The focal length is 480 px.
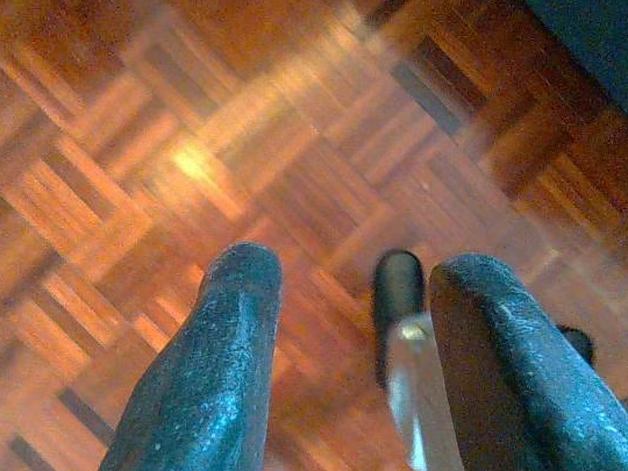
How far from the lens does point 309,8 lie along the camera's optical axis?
0.650 m

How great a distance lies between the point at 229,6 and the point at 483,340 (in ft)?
2.221

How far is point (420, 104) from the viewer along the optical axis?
655 millimetres

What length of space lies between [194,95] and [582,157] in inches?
21.70

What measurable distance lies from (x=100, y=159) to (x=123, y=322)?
0.226 m

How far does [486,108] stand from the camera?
0.659 meters

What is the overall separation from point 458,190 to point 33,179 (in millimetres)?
587

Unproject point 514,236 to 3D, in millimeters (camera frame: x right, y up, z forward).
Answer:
(285, -2, 660)

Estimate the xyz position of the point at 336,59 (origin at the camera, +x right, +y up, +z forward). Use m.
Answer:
(0.031, 0.242, 0.651)

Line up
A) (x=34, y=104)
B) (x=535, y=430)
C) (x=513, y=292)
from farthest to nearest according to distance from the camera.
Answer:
(x=34, y=104) → (x=513, y=292) → (x=535, y=430)

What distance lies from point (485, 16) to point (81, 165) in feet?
1.960

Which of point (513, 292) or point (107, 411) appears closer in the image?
point (513, 292)

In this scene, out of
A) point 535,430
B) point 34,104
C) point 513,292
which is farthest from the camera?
point 34,104

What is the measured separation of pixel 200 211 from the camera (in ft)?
2.124

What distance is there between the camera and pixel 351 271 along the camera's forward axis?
65.5 cm

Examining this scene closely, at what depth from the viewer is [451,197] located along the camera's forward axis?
2.157 ft

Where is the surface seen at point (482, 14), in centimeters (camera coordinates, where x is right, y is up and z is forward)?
(23.6, 31.1, 65.7)

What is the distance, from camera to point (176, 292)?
0.650 meters

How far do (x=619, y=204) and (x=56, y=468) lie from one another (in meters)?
0.888

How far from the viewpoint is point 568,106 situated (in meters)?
0.662

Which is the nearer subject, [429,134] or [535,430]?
[535,430]

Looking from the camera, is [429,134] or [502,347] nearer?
[502,347]

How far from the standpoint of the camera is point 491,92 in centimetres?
65.8
